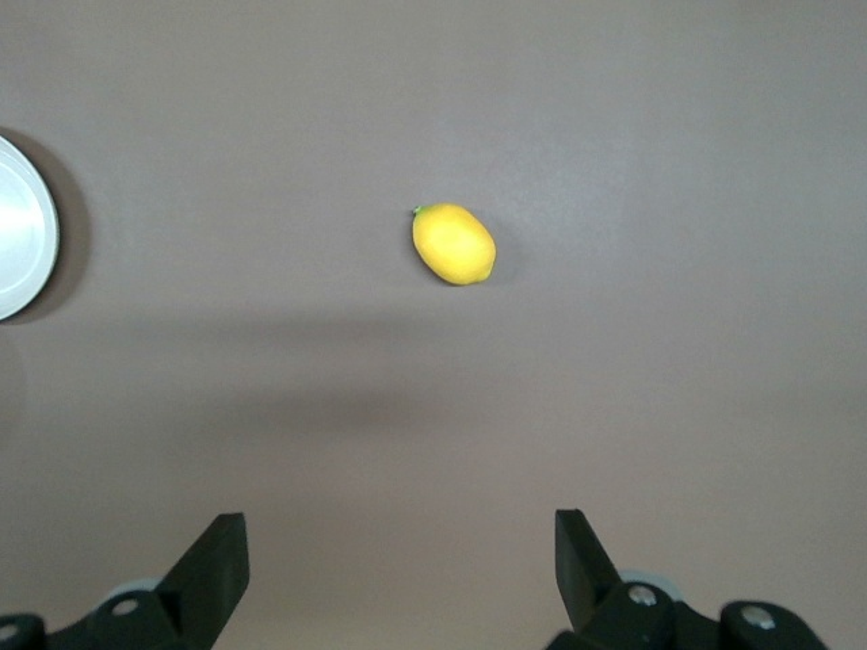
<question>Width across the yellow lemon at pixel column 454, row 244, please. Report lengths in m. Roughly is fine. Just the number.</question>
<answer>0.08</answer>
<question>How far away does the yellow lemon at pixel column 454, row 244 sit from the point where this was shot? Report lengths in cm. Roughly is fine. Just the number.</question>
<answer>47</answer>
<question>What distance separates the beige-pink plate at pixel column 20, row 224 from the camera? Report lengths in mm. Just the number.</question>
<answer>511</answer>
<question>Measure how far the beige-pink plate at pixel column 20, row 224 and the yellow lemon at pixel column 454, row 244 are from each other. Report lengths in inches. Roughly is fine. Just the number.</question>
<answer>17</answer>
